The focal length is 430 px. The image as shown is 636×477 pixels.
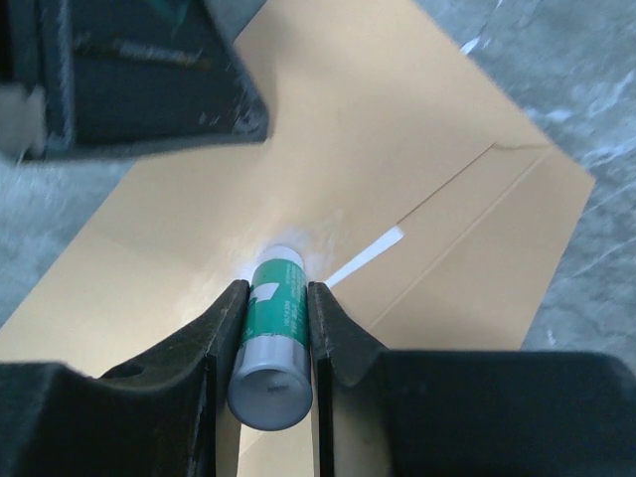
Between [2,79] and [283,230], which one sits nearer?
[2,79]

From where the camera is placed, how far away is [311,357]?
0.353ft

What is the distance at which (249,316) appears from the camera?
0.122 meters

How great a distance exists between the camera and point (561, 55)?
0.505 feet

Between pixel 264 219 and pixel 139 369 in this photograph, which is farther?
pixel 264 219

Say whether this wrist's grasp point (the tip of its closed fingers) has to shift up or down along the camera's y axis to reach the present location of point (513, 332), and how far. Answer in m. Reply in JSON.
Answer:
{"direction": "down", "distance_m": 0.020}

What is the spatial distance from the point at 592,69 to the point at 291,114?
10.8cm

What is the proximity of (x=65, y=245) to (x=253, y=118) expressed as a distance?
95 mm

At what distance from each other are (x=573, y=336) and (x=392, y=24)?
0.461 ft

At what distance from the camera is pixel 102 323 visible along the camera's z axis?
0.572 feet

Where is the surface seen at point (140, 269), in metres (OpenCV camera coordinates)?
(-0.071, 0.012, 0.168)

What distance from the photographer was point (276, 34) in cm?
14.8

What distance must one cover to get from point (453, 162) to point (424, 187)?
0.014 meters

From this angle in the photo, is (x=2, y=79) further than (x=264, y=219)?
No

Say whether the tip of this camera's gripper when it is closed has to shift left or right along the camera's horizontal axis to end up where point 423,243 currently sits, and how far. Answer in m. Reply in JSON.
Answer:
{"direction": "right", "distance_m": 0.053}

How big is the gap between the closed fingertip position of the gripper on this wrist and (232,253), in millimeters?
29

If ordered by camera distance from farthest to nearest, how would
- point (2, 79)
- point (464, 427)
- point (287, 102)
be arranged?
point (287, 102) → point (2, 79) → point (464, 427)

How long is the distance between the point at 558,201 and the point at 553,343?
5.8 centimetres

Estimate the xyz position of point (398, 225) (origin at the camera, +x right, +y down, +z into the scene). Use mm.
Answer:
(31, -5, 166)

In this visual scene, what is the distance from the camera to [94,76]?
0.311ft

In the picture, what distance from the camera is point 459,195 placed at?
16.5 cm

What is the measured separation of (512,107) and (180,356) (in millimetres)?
141

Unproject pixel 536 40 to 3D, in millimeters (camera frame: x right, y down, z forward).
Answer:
(76, -69, 153)

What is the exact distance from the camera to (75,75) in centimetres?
9.1

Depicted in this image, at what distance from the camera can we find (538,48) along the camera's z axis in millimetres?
153

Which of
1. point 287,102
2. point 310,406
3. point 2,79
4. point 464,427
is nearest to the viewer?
point 464,427

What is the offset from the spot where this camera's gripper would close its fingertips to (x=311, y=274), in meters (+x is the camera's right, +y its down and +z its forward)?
(0.010, -0.004, 0.020)
